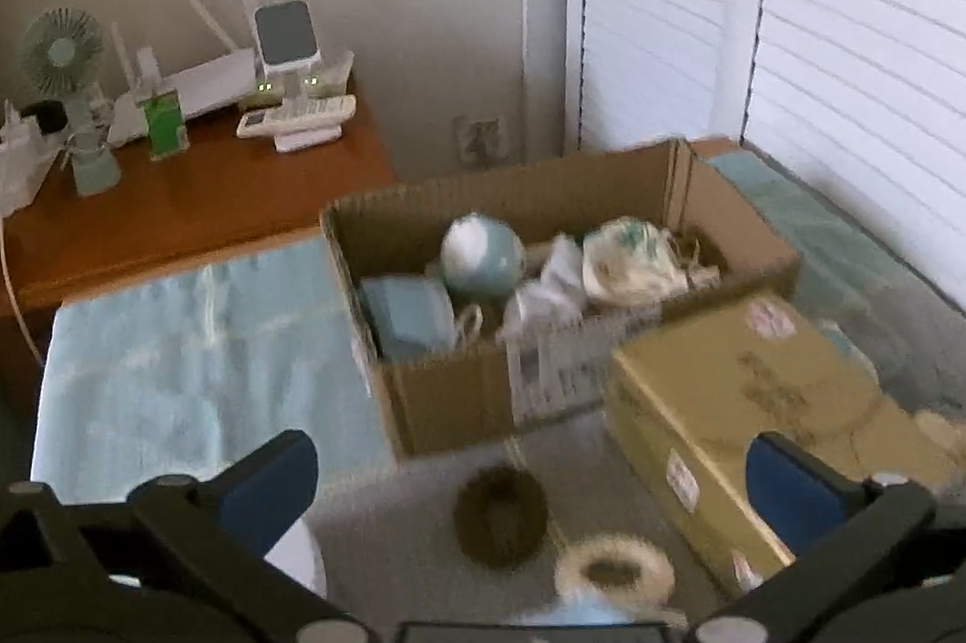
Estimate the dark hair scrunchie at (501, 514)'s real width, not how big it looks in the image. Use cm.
I'd estimate 4.3 cm.
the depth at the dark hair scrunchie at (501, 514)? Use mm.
285 mm or so.
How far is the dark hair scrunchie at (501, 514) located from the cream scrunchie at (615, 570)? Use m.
Best guess: 0.056 m.
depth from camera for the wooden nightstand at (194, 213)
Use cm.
The camera is 59.7 cm from the wooden nightstand at (194, 213).
